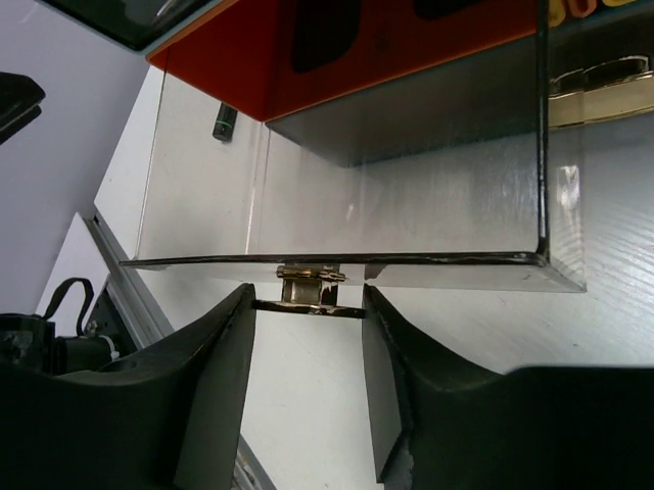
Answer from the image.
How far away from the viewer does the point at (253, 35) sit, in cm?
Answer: I'd say 21.8 cm.
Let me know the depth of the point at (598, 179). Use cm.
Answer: I'd estimate 19.2 cm.
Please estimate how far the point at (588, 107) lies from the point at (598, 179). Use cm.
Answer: roughly 4.4 cm
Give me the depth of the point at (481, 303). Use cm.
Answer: It's roughly 21.6 cm from the lens.
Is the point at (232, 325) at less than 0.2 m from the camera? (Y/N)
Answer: Y
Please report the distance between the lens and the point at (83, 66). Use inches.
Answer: Close to 21.9 in.
